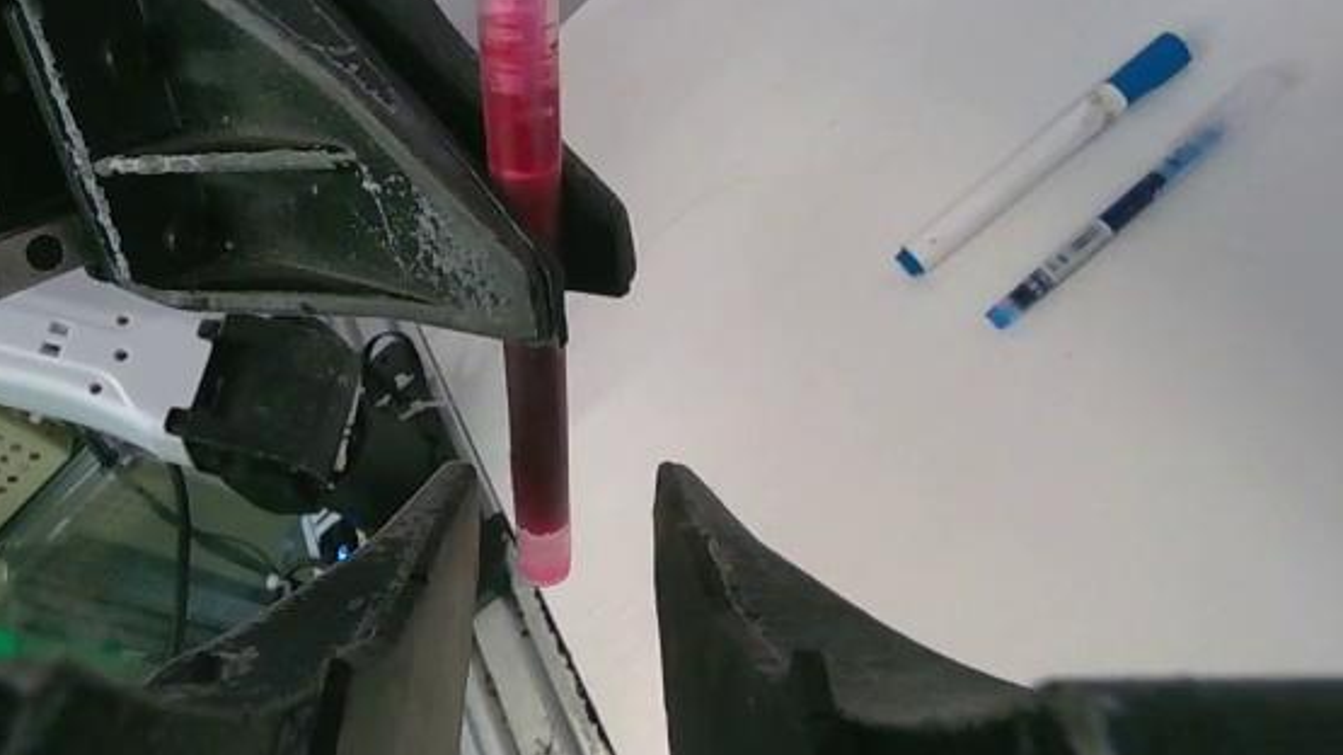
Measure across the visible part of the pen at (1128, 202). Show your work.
Real span: about 14.9 cm
Edges: (990, 319), (1286, 69)
Span in pixels = sqrt((1286 - 990)^2 + (319 - 69)^2) = 387 px
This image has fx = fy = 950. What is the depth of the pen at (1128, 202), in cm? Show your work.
Distance from the camera = focal length * real span / span in pixels = 950 * 14.9 / 387 = 36.6 cm
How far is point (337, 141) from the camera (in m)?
0.129
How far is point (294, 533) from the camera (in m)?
0.626
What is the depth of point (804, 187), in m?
0.483
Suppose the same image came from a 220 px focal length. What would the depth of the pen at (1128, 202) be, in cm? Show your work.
Distance from the camera = focal length * real span / span in pixels = 220 * 14.9 / 387 = 8.5 cm
